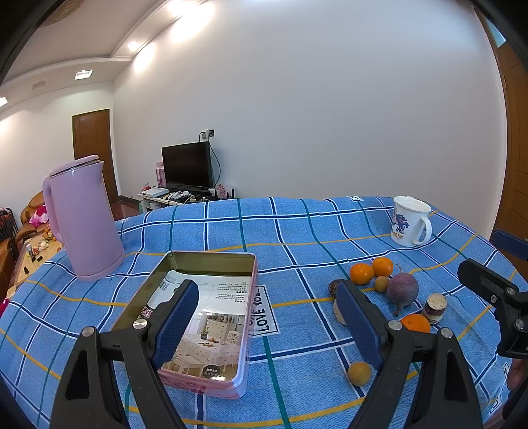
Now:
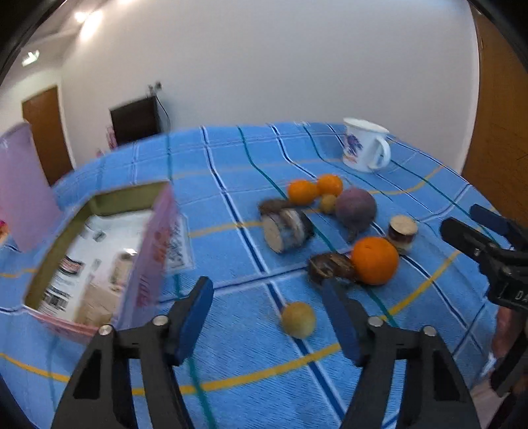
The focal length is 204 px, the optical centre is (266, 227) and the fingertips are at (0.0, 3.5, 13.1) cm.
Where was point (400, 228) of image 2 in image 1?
[434, 305]
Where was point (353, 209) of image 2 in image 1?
[401, 292]
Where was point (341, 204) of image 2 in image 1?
[392, 287]
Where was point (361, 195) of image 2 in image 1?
[408, 280]
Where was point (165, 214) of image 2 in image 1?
[253, 285]
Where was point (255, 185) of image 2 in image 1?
[320, 261]
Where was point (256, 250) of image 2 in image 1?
[327, 321]
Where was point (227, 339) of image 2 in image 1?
[308, 386]
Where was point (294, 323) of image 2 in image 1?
[357, 376]
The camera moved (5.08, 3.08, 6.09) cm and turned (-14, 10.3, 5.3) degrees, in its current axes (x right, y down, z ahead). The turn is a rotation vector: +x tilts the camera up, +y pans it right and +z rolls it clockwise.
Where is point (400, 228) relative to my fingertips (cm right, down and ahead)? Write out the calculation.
In image 1: (434, 305)
Lens distortion: too large to triangulate
Estimated depth ≈ 18.2 cm
Right of the camera ≈ 14.3 cm
Down from the camera ≈ 0.2 cm
From the fingertips = (right, down, depth) - fingertips = (14.3, 0.2, 18.2) - (0.0, 3.5, 13.1) = (14.3, -3.3, 5.1) cm
Would the fingertips close on that exact spot? no
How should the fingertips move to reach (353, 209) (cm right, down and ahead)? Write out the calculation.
In image 1: (401, 292)
Lens distortion: too large to triangulate
Estimated depth ≈ 20.1 cm
Right of the camera ≈ 9.3 cm
Down from the camera ≈ -1.9 cm
From the fingertips = (right, down, depth) - fingertips = (9.3, -1.9, 20.1) - (0.0, 3.5, 13.1) = (9.3, -5.4, 7.0) cm
Would the fingertips close on that exact spot? no
